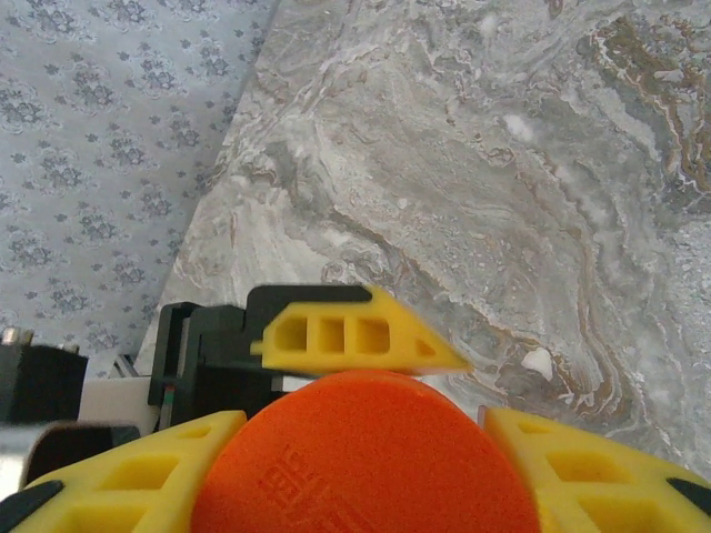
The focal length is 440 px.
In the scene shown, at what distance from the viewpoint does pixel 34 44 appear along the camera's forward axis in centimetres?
50.9

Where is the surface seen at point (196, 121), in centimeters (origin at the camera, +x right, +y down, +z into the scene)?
(-24.7, -22.3, 66.2)

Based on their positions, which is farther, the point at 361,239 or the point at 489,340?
the point at 361,239

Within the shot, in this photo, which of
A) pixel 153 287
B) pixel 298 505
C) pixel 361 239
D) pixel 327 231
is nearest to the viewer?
pixel 298 505

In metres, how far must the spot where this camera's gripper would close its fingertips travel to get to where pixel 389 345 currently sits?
0.04

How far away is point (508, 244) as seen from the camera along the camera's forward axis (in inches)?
12.69

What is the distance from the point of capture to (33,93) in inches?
20.57

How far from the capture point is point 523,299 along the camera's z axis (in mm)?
306

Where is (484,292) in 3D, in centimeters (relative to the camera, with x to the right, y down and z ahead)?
(9.6, 1.9, 32.6)

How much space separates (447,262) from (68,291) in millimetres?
560

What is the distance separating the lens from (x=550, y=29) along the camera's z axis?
33.9cm

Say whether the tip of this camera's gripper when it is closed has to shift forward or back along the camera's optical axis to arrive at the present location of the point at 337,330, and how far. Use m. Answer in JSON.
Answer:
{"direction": "forward", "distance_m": 0.041}

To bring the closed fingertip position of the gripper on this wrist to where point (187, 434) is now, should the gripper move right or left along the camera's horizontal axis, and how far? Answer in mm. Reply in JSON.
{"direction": "left", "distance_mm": 32}

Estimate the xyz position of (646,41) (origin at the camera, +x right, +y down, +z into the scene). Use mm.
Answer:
(196, -153, 291)

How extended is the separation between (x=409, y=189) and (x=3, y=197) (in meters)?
0.51

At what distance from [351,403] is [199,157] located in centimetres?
69.6

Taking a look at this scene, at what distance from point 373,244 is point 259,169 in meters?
0.23

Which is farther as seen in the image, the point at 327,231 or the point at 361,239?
the point at 327,231

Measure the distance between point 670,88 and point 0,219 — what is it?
0.70 m

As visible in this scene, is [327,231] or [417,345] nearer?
[417,345]

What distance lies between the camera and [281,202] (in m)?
0.51

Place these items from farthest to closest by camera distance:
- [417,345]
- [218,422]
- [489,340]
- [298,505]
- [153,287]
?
[153,287] > [489,340] > [417,345] > [218,422] > [298,505]

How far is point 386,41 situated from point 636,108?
0.876 feet

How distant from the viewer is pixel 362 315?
13.1cm

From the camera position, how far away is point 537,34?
345 mm

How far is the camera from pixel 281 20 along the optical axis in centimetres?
60.7

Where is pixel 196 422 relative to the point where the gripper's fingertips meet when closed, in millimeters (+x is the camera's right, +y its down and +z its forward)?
(-33, -5, -9)
